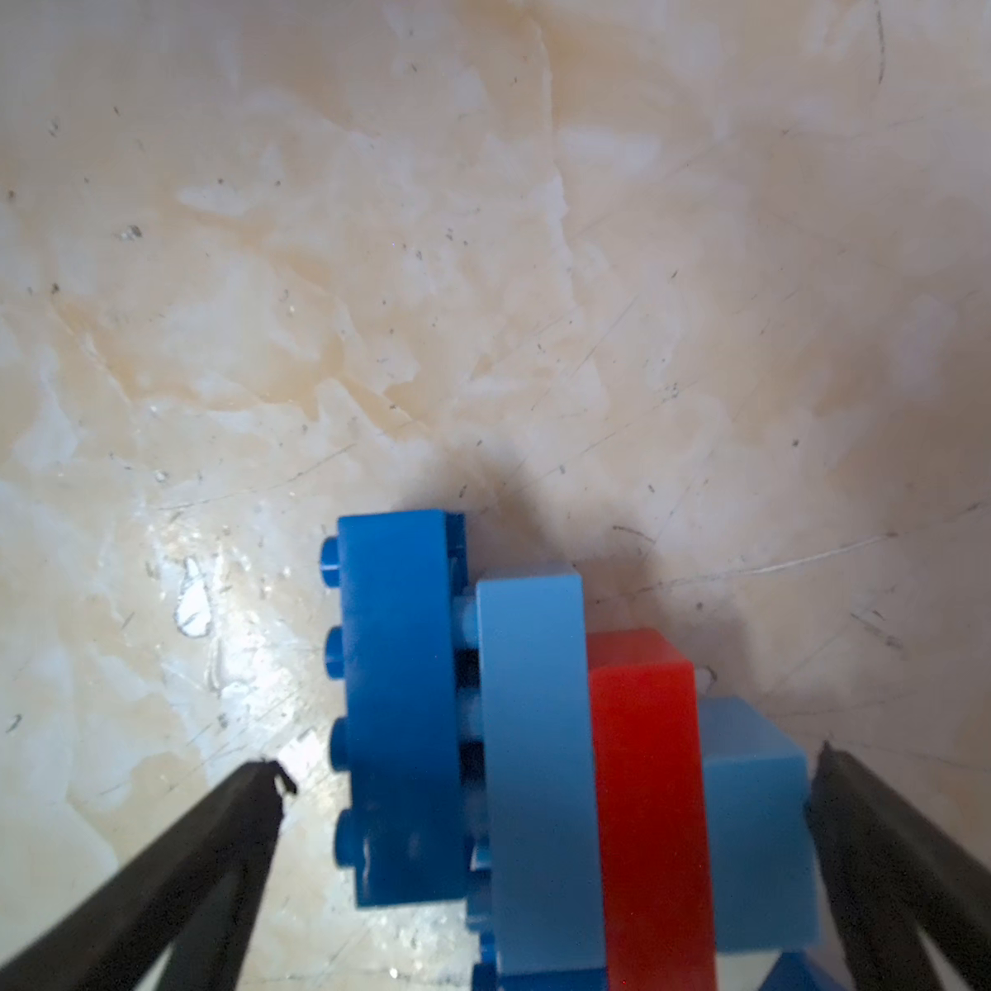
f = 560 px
1. aligned with the light blue block near column 538, row 729 within 20 millimetres? Answer yes or no.
yes
2. What advance is still needed to bring the fingertips level with the light blue block near column 538, row 729? I need it in millimetres. No need to be exact.
8
